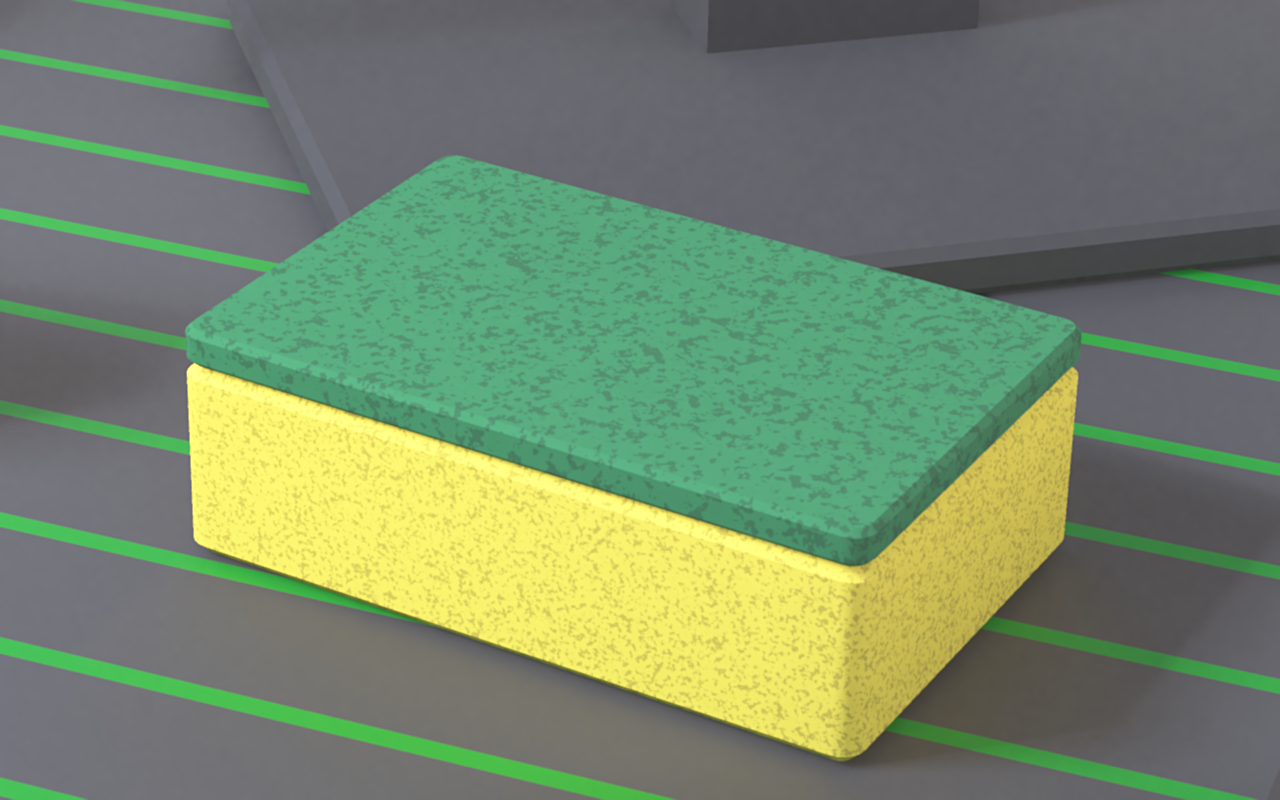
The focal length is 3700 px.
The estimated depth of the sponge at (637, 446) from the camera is 20.2 inches.
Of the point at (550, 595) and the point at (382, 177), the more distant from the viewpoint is the point at (382, 177).
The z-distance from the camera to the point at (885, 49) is 27.9 inches.
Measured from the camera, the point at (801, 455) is 20.2 inches away.
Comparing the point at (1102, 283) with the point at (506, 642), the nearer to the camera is the point at (506, 642).
